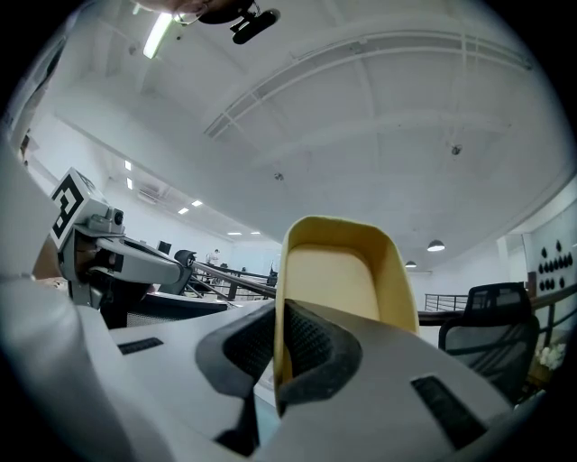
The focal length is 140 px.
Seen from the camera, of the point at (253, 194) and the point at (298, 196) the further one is the point at (298, 196).
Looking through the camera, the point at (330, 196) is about 358 centimetres away.
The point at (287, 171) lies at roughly 309 centimetres from the camera.
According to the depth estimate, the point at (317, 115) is 183 centimetres from the camera.
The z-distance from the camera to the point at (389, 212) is 338 centimetres.
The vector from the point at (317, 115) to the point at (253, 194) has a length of 208 centimetres.
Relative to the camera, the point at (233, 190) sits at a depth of 269 centimetres.
